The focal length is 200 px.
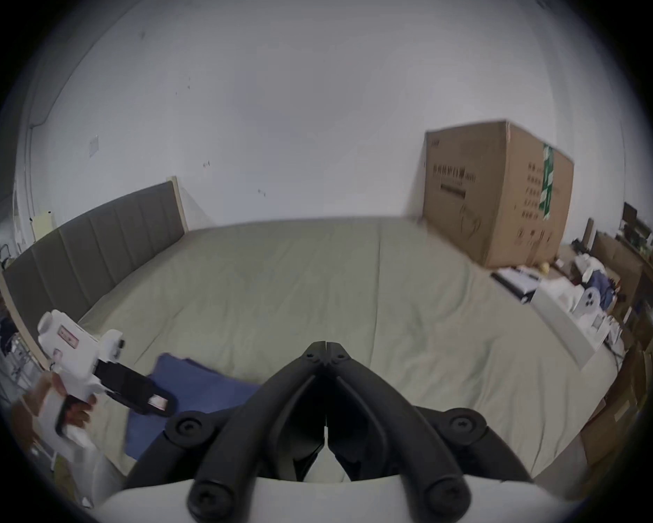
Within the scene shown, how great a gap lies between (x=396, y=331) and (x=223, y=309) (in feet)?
1.284

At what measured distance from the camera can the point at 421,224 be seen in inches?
36.82

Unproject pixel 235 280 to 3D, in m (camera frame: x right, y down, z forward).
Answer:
(-0.267, 0.055, 0.545)

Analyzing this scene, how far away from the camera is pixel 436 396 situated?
23.1 centimetres

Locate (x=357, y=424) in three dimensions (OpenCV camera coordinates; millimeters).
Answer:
(13, 64, 60)

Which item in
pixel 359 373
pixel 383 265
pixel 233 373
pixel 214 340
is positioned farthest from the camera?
pixel 383 265

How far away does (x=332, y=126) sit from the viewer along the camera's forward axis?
86.1cm

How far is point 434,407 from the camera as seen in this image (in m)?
0.215

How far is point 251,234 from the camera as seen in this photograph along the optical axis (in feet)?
2.945

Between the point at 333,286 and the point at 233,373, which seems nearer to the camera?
the point at 233,373

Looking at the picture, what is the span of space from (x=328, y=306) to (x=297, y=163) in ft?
2.687

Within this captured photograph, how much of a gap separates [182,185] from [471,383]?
60.56 inches

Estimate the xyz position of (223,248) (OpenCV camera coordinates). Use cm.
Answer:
(-43.4, -5.5, 76.7)

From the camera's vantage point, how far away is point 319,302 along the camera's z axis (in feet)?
1.482

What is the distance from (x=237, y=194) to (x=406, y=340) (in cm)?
109.9

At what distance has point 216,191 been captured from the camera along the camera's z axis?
1015 millimetres

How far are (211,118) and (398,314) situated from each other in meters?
1.282

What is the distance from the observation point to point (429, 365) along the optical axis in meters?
0.282

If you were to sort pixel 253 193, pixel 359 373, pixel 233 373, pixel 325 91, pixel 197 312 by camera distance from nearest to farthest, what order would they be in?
pixel 359 373, pixel 233 373, pixel 197 312, pixel 325 91, pixel 253 193

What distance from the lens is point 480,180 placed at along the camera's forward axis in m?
0.518

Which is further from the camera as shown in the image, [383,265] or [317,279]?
[383,265]

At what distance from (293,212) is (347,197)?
310 mm

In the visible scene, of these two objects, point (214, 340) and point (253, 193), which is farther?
point (253, 193)
